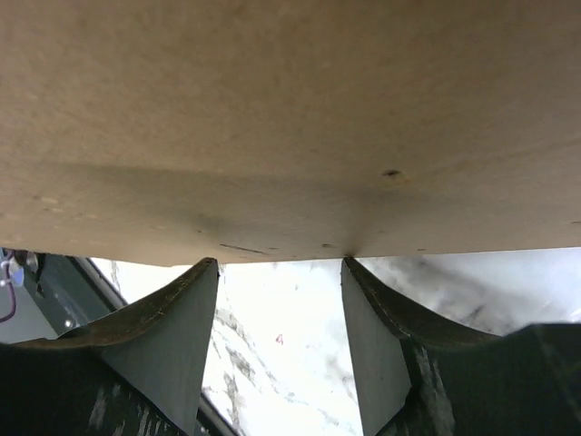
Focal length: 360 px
From this vantage point, how far off is point column 193, row 303 (inches)?
around 4.5 in

From this vantage point, how far off is point column 199, row 312 (inches)?
around 4.7 in

From this vantage point, how far off is point column 339, row 280 (inches)?
around 8.3 in

From this vantage point, how far off is point column 214, row 408 (inches)?
around 11.9 in

From this vantage point, how far off is point column 221, row 379 (inches)?
around 11.4 in

